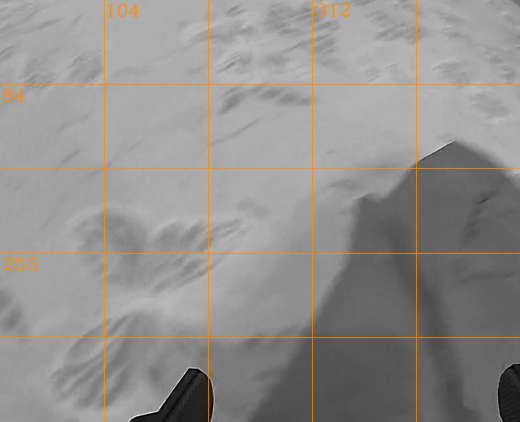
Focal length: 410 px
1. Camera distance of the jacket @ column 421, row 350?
Approximately 5.9 inches.
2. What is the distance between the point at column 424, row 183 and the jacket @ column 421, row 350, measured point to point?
Approximately 4.3 inches.
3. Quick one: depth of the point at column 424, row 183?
Approximately 8.8 inches.
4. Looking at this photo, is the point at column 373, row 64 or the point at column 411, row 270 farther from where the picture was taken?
The point at column 373, row 64.
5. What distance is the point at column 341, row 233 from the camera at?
Approximately 10.1 inches.
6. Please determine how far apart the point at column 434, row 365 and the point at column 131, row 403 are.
Approximately 5.3 inches.
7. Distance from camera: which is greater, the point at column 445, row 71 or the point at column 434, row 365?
The point at column 445, row 71.
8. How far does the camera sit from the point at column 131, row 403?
Approximately 6.5 inches.
